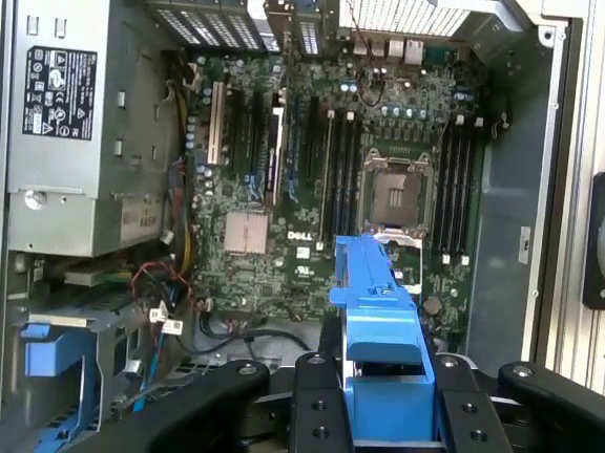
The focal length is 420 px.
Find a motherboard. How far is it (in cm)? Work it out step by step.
Pixel: (264, 234)
Opposite edges: (196, 170), (478, 193)
Apparent size = √((478 − 196)² + (193 − 170)²) = 283 px
Physical size ≈ 30.6 cm
Depth = focal length × physical size / apparent size = 420 × 30.6 / 283 = 45.4 cm
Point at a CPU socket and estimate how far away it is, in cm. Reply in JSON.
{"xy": [399, 196], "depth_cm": 45.3}
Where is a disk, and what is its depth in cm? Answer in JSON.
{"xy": [378, 339], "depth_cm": 10.8}
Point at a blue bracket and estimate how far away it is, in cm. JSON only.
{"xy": [47, 352], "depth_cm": 31.8}
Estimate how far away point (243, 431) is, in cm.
10.4
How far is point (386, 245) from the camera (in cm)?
45.8
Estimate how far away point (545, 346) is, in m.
0.310
